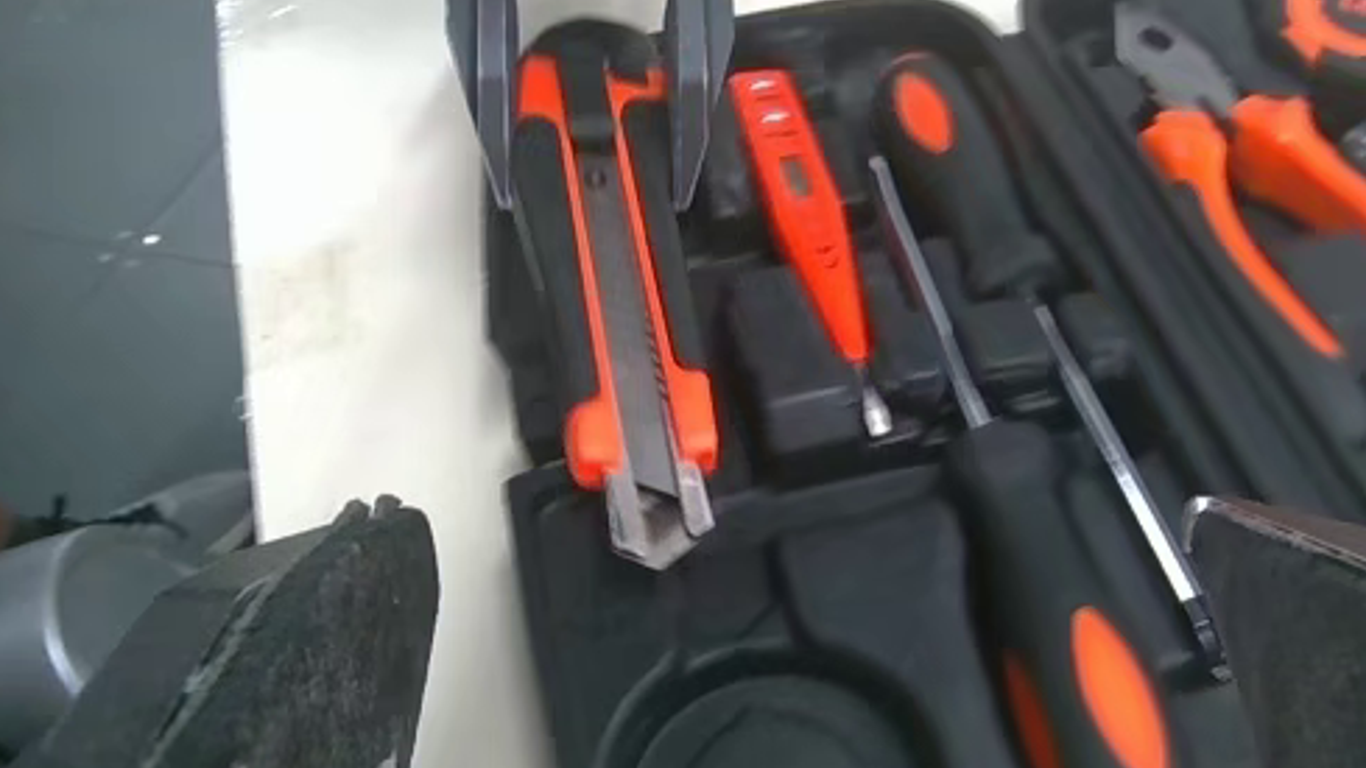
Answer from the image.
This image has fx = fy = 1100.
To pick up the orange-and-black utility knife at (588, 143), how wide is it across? I'd estimate 0.03 m.
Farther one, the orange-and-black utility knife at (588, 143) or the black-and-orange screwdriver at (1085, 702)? I'd go with the orange-and-black utility knife.
